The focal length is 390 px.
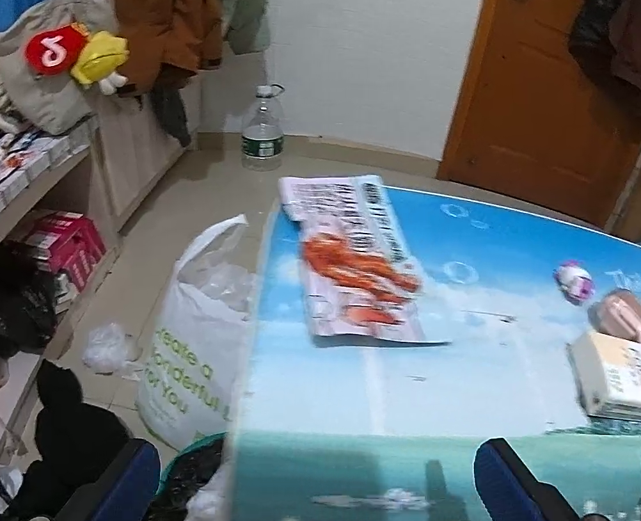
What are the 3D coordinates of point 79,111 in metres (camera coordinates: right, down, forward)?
(-0.491, -0.334, 0.669)

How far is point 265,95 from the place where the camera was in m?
1.305

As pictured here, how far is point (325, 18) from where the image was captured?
48.28 inches

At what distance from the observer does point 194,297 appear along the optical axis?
52.8cm

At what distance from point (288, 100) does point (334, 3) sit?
0.433 metres

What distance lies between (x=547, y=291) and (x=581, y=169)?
1.607 m

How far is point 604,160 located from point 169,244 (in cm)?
175.3

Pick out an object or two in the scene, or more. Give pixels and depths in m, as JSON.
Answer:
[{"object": "bin", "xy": [182, 511], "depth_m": 0.400}]

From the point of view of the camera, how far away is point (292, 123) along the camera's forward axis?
151.5cm

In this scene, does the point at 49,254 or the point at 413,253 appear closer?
the point at 413,253

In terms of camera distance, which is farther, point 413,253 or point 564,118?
point 564,118

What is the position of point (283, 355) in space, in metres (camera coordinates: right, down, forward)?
(-0.017, 0.043, 0.174)

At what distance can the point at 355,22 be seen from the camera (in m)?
1.226

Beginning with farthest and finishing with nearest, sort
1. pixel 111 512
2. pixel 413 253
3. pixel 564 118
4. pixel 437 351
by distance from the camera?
1. pixel 564 118
2. pixel 413 253
3. pixel 437 351
4. pixel 111 512

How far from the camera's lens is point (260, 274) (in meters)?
0.215

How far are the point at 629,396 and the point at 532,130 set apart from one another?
1.535 m

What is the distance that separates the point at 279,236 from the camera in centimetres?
24.4

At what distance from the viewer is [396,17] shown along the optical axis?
119.6 cm
